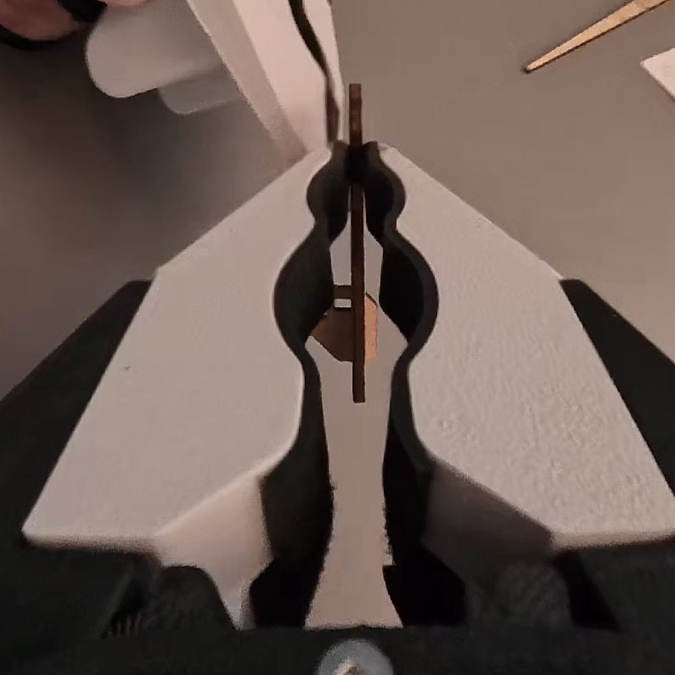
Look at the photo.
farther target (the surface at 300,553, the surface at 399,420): surface at 300,553
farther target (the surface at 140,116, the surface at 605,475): surface at 140,116
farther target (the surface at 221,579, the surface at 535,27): surface at 535,27
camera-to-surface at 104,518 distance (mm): 71
